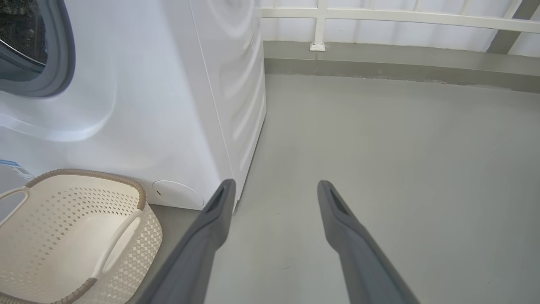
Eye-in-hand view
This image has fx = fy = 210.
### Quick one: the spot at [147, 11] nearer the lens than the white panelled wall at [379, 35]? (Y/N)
Y.

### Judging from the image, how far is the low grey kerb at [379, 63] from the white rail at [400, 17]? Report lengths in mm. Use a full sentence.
From the low grey kerb at [379, 63] to the white rail at [400, 17] it is 169 mm.

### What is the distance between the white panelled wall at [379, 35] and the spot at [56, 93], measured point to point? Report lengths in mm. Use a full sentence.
The distance separating the white panelled wall at [379, 35] and the spot at [56, 93] is roughly 1015 mm.

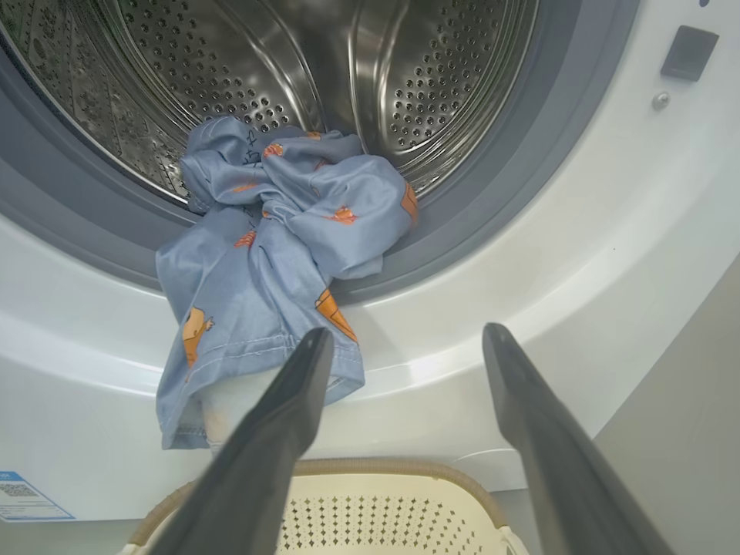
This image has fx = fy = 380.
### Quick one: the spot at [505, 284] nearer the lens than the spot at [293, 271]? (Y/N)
N.

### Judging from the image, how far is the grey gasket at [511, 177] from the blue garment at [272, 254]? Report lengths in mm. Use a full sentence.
From the grey gasket at [511, 177] to the blue garment at [272, 254] it is 119 mm.

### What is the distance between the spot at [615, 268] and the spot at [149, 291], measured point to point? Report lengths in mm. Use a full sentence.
The distance separating the spot at [615, 268] and the spot at [149, 291] is roughly 250 mm.

